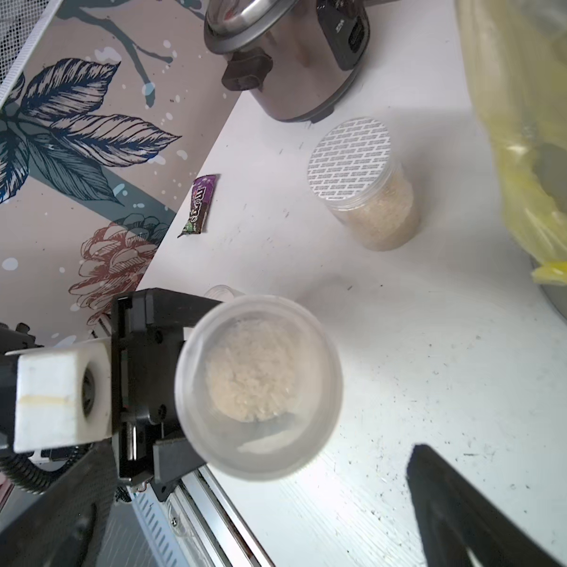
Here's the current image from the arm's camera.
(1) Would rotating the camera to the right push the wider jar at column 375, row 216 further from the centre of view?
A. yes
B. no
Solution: B
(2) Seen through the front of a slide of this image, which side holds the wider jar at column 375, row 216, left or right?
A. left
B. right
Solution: B
